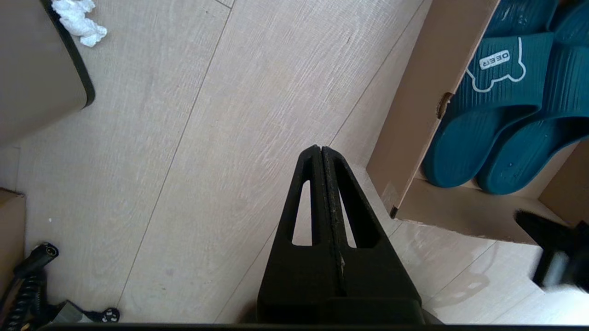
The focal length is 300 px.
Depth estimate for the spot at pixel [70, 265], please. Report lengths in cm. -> Close to 55.5 centimetres.
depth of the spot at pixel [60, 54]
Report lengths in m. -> 0.344 metres or so.
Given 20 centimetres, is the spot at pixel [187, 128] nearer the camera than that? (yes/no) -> no
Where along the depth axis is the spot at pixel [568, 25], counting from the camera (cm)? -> It's about 32.9 centimetres away.
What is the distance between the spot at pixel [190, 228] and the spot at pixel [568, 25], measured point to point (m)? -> I'd say 0.583 metres.
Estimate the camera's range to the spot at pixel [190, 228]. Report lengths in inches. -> Close to 20.4 inches.
